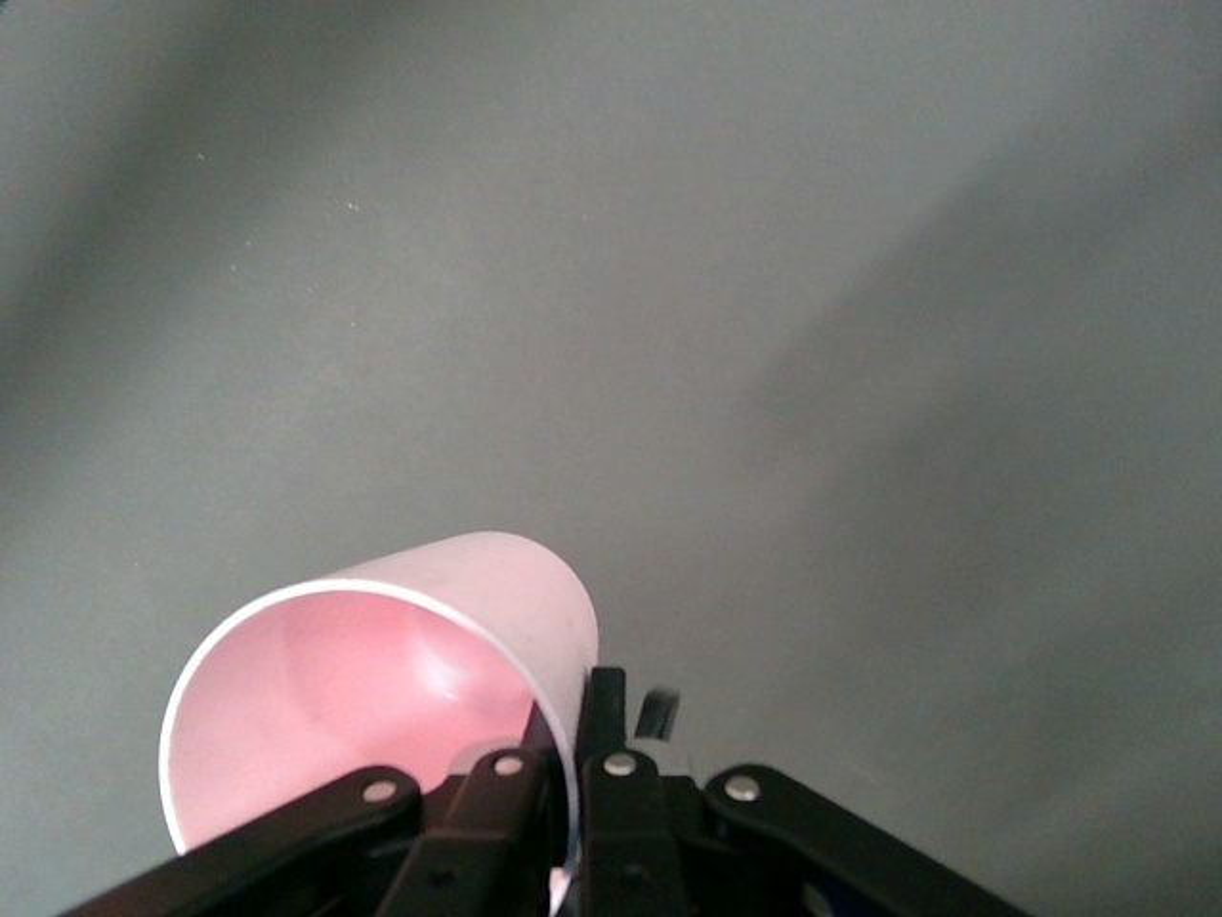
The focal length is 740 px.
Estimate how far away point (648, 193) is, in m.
0.49
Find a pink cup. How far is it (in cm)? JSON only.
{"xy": [413, 658], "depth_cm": 18.1}
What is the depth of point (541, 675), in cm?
12.1
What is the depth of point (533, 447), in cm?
55.5
